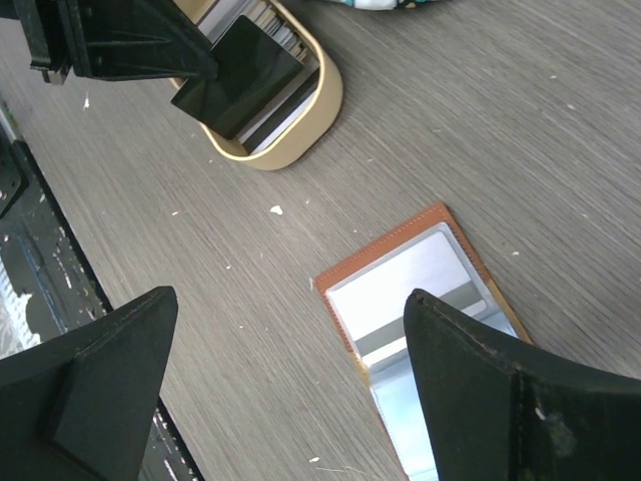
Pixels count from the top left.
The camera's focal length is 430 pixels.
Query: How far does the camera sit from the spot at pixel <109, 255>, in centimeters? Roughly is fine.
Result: 42 cm
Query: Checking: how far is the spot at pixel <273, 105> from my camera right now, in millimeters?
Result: 331 mm
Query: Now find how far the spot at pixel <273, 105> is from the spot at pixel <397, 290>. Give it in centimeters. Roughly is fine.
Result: 17 cm
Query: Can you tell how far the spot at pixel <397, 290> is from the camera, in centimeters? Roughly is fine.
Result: 28 cm
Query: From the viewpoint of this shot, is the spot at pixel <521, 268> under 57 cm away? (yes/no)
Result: yes
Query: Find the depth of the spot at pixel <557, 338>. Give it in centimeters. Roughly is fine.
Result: 25 cm
